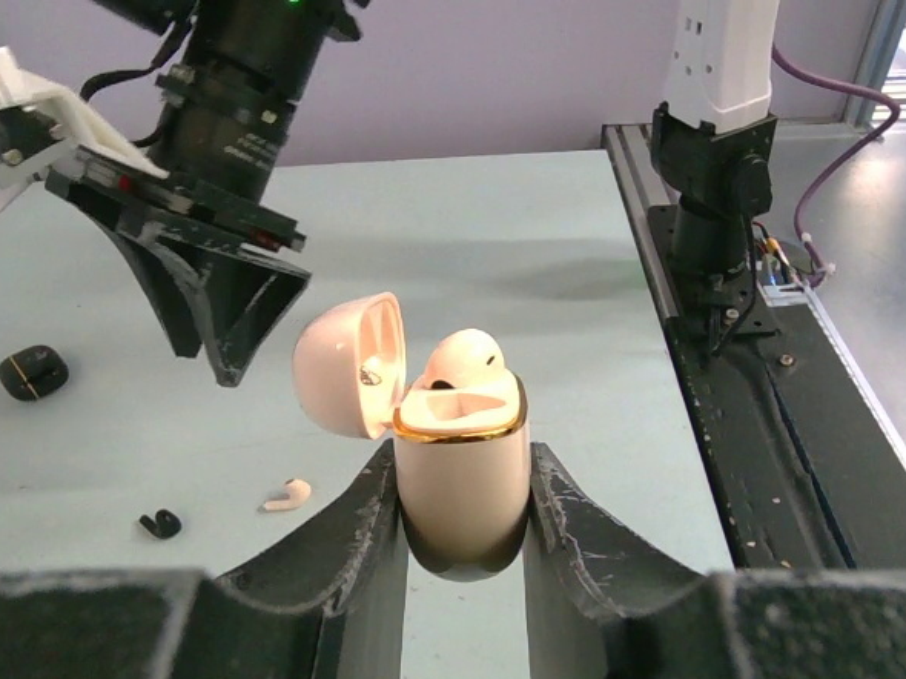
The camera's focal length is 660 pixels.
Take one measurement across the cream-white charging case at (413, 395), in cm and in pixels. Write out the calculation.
True span ≈ 5.0 cm
Edges: (344, 305), (521, 536)
Span in pixels = √((521 − 344)² + (536 − 305)²) = 291 px
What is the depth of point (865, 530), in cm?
38.9
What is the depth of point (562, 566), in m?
0.08
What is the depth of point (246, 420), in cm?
49.1
